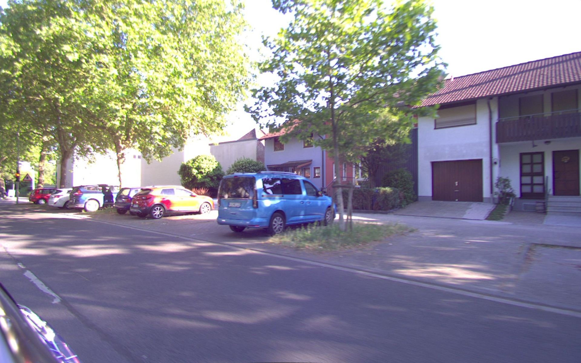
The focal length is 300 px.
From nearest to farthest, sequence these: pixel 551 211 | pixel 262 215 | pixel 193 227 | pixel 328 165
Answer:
1. pixel 262 215
2. pixel 193 227
3. pixel 551 211
4. pixel 328 165

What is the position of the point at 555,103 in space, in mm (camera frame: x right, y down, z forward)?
(12654, -3496, 14201)

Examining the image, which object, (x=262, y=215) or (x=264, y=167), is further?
(x=264, y=167)

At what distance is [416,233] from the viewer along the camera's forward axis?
8.66m

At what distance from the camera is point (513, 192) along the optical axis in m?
13.7

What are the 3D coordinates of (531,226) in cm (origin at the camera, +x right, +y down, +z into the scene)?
(790, 144, 971)

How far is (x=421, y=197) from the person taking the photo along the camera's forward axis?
16.8 m

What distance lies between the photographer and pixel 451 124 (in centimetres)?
1595

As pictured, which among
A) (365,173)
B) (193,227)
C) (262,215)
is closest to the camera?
(262,215)

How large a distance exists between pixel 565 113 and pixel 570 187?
11.2 ft

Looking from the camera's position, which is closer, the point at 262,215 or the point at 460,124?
the point at 262,215

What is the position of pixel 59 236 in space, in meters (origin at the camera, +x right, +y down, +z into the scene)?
(-7.10, 1.72, 9.46)

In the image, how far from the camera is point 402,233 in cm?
862

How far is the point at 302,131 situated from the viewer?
34.2 ft

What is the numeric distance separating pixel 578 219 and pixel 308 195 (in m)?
10.0

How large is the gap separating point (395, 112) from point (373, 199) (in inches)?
262

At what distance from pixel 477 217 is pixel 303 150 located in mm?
15398

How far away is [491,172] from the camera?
14676 mm

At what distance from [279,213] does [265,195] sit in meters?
0.98

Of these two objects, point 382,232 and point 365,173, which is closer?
point 382,232

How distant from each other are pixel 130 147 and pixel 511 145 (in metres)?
21.2

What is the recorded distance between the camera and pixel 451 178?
16.2 m

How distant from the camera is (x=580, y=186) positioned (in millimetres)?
13606
